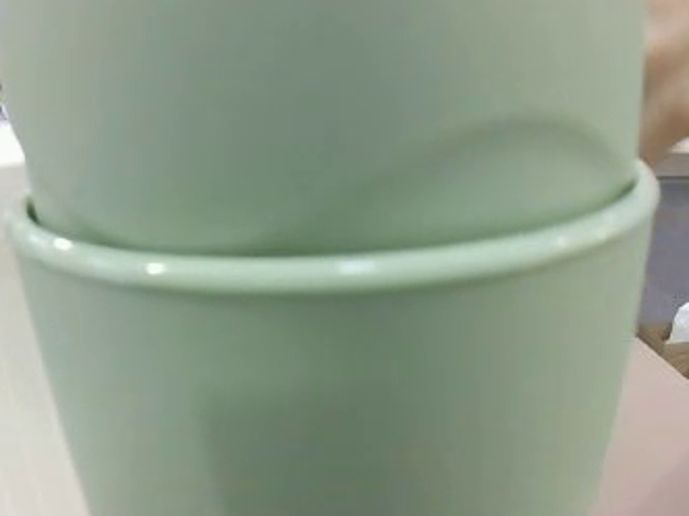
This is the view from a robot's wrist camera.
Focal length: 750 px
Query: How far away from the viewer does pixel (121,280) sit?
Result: Pixel (121,280) sits about 0.063 meters away.
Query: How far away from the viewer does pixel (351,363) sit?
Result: Pixel (351,363) sits about 0.062 meters away.
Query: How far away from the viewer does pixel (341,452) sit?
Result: Pixel (341,452) sits about 0.066 meters away.
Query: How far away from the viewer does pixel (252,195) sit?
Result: Pixel (252,195) sits about 0.060 meters away.
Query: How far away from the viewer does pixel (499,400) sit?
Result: Pixel (499,400) sits about 0.067 meters away.
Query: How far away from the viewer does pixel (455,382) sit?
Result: Pixel (455,382) sits about 0.064 meters away.
